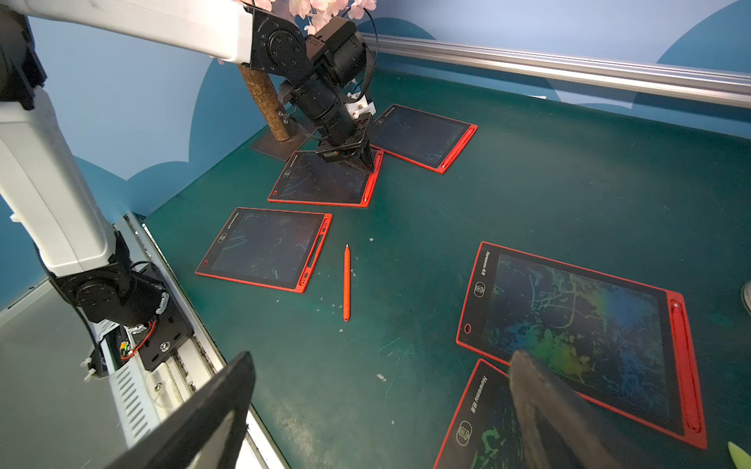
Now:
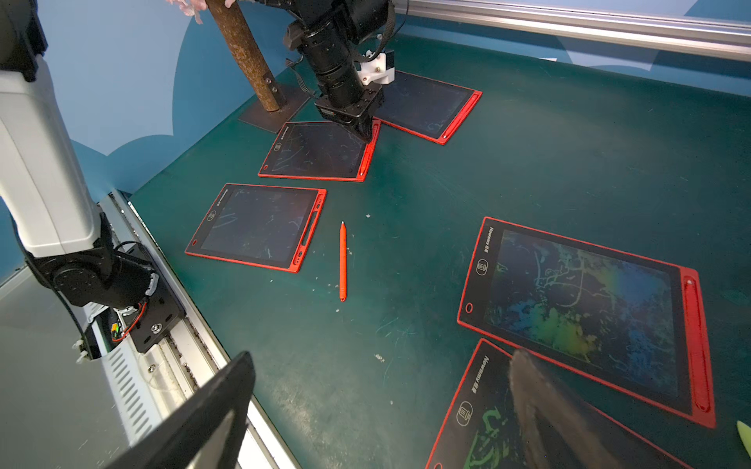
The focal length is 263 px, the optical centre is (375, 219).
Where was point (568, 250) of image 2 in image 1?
[561, 273]
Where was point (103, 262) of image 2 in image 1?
[119, 277]
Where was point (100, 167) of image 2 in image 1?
[119, 191]
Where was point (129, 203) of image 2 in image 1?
[143, 225]
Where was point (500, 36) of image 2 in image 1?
[494, 76]
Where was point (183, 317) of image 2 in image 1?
[191, 336]
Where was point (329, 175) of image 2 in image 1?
[334, 200]
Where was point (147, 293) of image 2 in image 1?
[157, 312]
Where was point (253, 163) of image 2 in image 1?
[263, 189]
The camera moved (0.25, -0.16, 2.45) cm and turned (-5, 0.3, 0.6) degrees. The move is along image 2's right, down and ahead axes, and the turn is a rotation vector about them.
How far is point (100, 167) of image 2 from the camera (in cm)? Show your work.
Same point in image 1: (119, 191)
Lens distortion: small
Without the rotation = (119, 191) rotated by (5, -0.3, -0.6) degrees = (113, 170)
Shift in x = 113 − 100 = 13 px
Pixels from centre = 113 − 375 = -262 px
Depth = (focal length × move right − pixels from centre × move ahead) / shift = (263 × 0.25 − (-262) × 2.45) / 13 = (65.75 − (-641.9)) / 13 = 707.65 / 13 = 54.4 cm
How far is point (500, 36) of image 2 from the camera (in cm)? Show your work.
Same point in image 1: (494, 76)
Lens distortion: small, but non-square pixels can throw off triangulation
Depth by eye ≈ 54.7 cm
